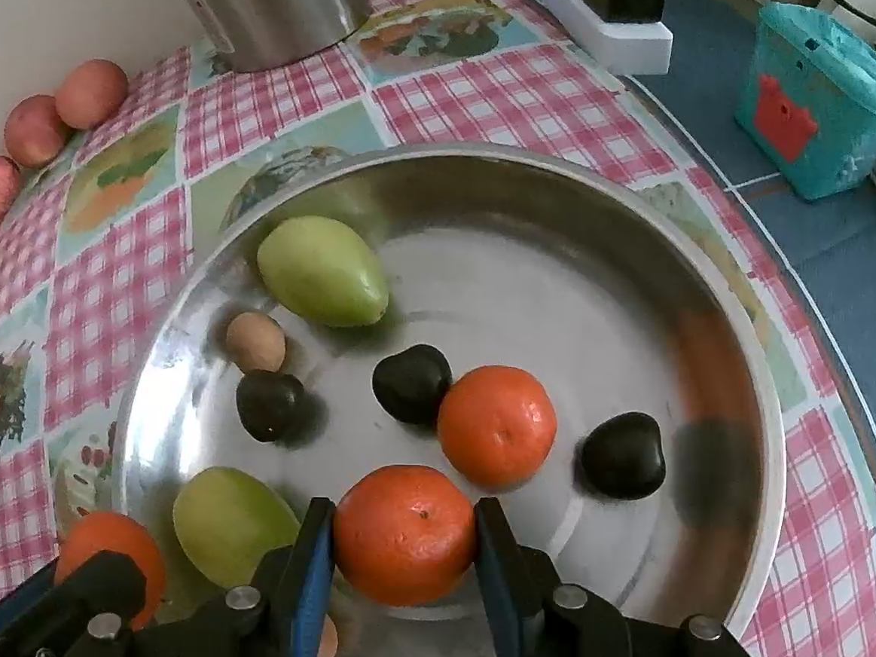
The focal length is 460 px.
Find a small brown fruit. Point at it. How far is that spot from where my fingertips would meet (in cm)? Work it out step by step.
Where the fingertips would meet: pixel (403, 521), depth ~ 12.9 cm
Small brown fruit: pixel (256, 340), depth ~ 16.6 cm
Ahead = object depth - fingertip depth = 16.6 - 12.9 = 3.7 cm
Right of the fingertips ~ -5.5 cm
Down from the fingertips ~ -5.6 cm
Straight-line distance = sqrt(ahead**2 + right**2 + down**2) = sqrt(3.7**2 + (-5.5)**2 + (-5.6)**2) = 8.7 cm
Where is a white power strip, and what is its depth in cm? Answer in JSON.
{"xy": [638, 47], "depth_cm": 17.5}
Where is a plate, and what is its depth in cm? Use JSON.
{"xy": [552, 236], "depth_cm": 16.0}
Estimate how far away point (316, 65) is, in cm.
24.6
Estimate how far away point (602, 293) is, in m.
0.15
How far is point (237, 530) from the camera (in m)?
0.13
